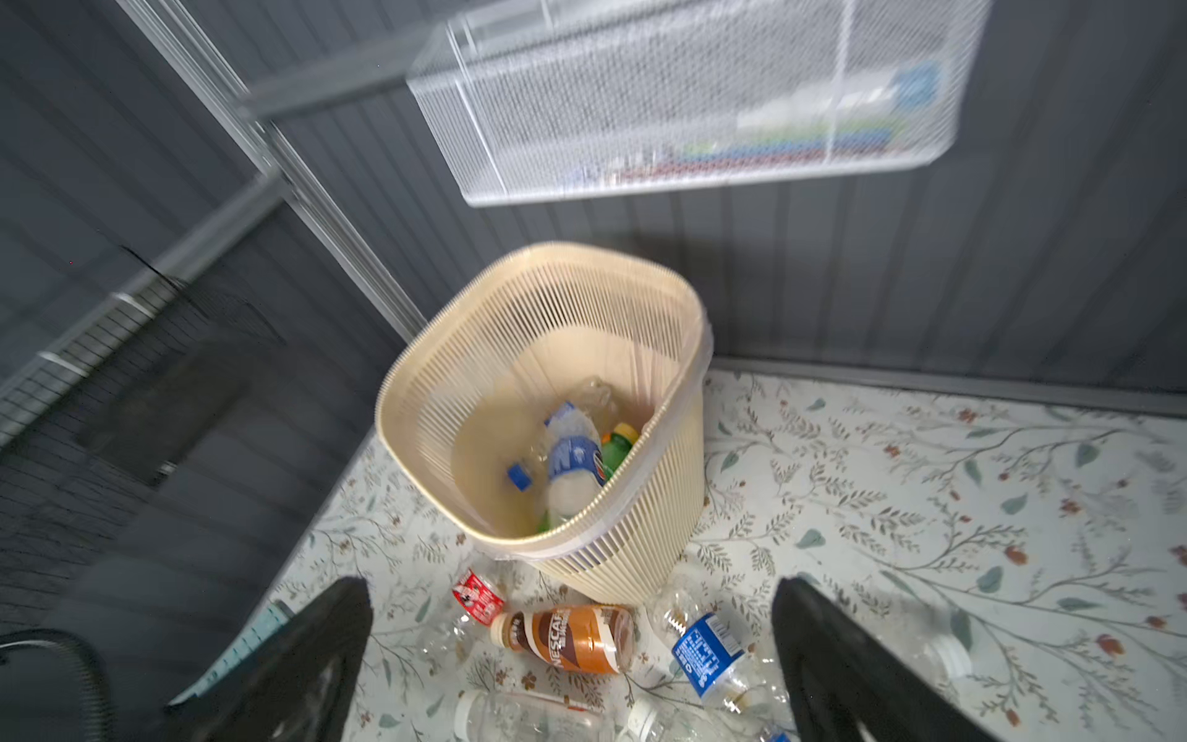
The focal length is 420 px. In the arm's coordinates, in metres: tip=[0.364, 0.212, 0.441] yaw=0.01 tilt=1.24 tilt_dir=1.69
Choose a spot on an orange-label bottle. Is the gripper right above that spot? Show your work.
Orange-label bottle: at (583, 637)
Where the gripper would land: (708, 732)
Error right in the image ≈ -0.103 m
Error up in the image ≈ 0.068 m
Image right, in the arm's axes = (cos(yaw), sin(yaw)) = (cos(0.01), sin(0.01)) = (1.000, 0.010)
Image up, in the arm's axes = (-sin(yaw), cos(yaw)) = (-0.010, 1.000)
Move = error right × image right + error up × image up = -0.103 × (1.000, 0.010) + 0.068 × (-0.010, 1.000) = (-0.104, 0.067) m
New position = tip + move = (0.364, 0.212) + (-0.104, 0.067) = (0.260, 0.279) m
Distance to move = √((-0.104)² + 0.067²) = 0.124 m
Lined up (within 0.02 m)? 0.124 ≥ 0.02, so no
